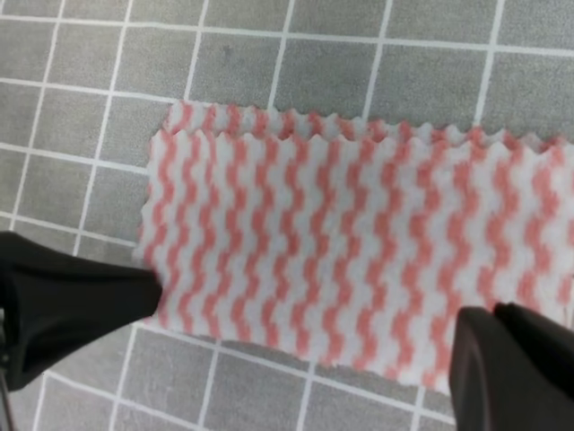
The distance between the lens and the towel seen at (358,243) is 0.24 m.
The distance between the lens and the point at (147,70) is 0.29 m.
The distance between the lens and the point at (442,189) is 0.23 m.
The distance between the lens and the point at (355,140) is 0.25 m.
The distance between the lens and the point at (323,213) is 0.25 m.
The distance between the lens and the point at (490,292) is 0.22 m.
